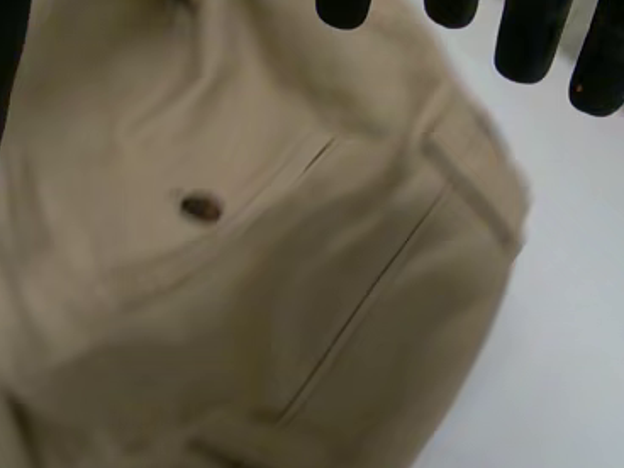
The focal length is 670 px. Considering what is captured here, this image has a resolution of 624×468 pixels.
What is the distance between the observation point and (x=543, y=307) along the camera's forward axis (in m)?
0.339

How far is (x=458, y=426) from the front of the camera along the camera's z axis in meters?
0.258

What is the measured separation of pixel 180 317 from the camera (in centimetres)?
23.1

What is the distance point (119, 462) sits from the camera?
18.9 centimetres

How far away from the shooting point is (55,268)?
225mm

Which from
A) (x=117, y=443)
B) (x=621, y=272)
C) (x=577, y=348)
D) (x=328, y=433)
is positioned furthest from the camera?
(x=621, y=272)

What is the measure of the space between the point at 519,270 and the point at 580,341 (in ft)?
0.155

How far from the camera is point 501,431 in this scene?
0.873 ft

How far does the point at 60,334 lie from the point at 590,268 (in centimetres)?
30.2

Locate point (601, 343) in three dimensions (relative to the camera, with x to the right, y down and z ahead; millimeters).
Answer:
(149, 57, 340)

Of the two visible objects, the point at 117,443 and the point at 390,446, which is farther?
the point at 390,446

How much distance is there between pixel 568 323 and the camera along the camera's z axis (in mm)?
340

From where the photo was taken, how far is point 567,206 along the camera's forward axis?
1.413 ft

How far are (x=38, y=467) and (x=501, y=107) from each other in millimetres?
407

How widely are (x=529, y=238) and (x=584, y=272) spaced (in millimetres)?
39

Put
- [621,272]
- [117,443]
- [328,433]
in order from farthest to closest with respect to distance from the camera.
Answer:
[621,272] → [328,433] → [117,443]

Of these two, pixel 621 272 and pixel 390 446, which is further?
pixel 621 272

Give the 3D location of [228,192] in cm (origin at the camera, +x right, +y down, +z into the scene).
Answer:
(-3.5, -1.7, 28.4)

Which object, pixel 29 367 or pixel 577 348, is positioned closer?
pixel 29 367

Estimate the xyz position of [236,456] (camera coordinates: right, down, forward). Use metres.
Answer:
(-0.024, 0.070, 0.207)

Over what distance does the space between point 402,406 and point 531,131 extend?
304 mm

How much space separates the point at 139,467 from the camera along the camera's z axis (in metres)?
0.191
